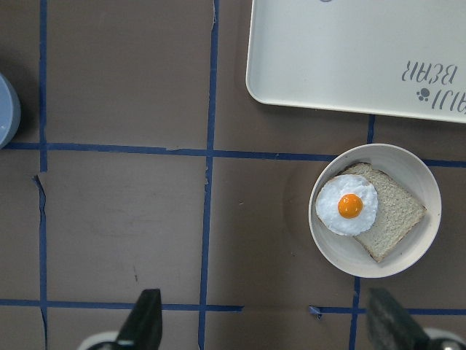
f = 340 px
Question: Where should a robot be, right or left of the egg at [346, 203], to pull it away from the side edge of the picture it's nearest?
Answer: left

Question: Which gripper side, left or right, should face away from the egg at [346, 203] for a sideways push, as the camera sees it?
Answer: left

